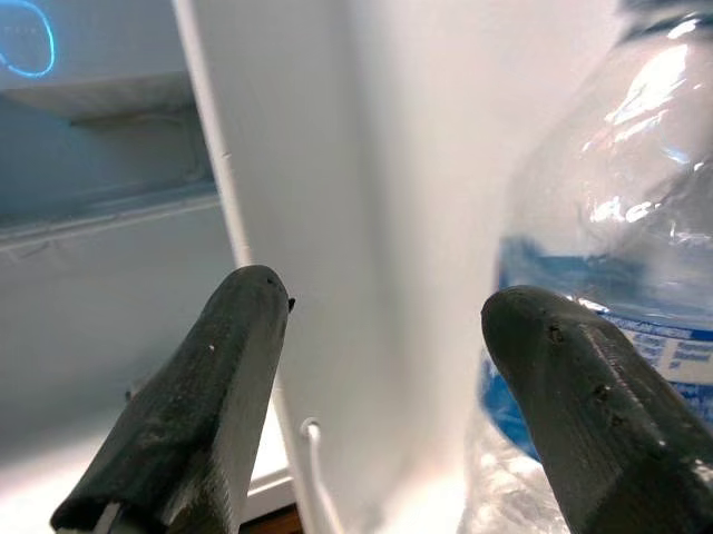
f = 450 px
Given pixel (x=273, y=214) and pixel (x=518, y=389), return the one farther from the camera.
pixel (x=273, y=214)
For pixel (x=302, y=108) and pixel (x=565, y=514), whose distance to the camera is larger?
pixel (x=302, y=108)
Find the distance between pixel (x=565, y=514) and pixel (x=518, y=389).
22 millimetres
